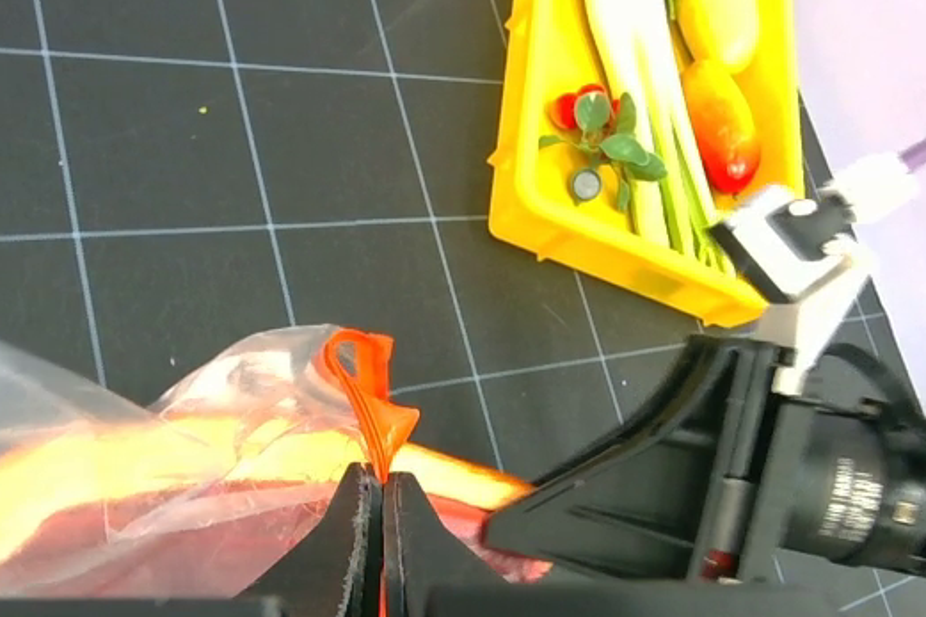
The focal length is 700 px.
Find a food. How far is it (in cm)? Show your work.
Pixel: (718, 109)
Opposite edges: (706, 60), (741, 189)
Span in pixels = √((741 − 706)² + (189 − 60)²) = 134 px
Physical span ≈ 10.7 cm
Depth = focal length × physical span / span in pixels = 700 × 10.7 / 134 = 55.9 cm
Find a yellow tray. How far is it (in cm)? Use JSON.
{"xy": [647, 272], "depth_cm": 46.7}
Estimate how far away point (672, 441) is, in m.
0.25
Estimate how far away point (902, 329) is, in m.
0.64
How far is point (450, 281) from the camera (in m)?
0.44
